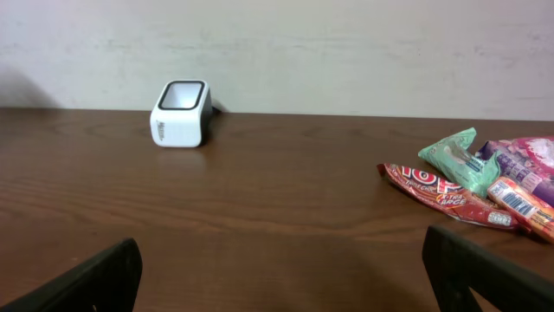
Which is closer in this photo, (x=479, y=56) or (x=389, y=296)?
(x=389, y=296)

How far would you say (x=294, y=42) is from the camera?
0.54 metres

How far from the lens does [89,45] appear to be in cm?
58.2

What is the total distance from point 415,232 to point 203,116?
1.215 feet

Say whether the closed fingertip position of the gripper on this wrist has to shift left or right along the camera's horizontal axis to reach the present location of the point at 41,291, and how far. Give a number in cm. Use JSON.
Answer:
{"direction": "left", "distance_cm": 5.3}

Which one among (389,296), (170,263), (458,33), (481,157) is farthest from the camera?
(458,33)

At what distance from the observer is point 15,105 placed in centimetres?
67.5

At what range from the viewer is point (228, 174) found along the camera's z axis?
42.5cm

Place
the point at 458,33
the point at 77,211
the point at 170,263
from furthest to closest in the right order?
the point at 458,33 > the point at 77,211 > the point at 170,263

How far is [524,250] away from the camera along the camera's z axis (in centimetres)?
29.7

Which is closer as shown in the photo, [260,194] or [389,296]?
[389,296]

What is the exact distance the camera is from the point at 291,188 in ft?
1.29

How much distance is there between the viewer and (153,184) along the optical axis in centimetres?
40.5

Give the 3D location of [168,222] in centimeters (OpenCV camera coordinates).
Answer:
(-12.8, 8.2, 33.9)

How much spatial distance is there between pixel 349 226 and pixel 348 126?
0.920 feet

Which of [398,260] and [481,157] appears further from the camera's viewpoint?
[481,157]

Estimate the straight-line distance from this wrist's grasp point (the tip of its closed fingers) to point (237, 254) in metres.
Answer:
0.22

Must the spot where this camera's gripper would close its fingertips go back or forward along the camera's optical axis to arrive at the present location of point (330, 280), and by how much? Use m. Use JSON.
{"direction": "forward", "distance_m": 0.175}

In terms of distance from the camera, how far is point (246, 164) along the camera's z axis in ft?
1.47

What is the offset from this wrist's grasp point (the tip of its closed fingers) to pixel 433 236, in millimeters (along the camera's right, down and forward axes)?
(51, -9, -6)

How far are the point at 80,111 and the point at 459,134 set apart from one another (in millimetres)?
768

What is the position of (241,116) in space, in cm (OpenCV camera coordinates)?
(-7.0, -8.3, 61.0)

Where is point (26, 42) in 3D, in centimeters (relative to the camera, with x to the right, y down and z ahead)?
(-52.7, -23.9, 59.1)

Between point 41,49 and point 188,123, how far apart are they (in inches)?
16.48

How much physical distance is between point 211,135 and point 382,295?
0.39 meters

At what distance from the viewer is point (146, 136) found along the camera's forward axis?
1.760ft

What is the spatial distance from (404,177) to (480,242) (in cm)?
10.8
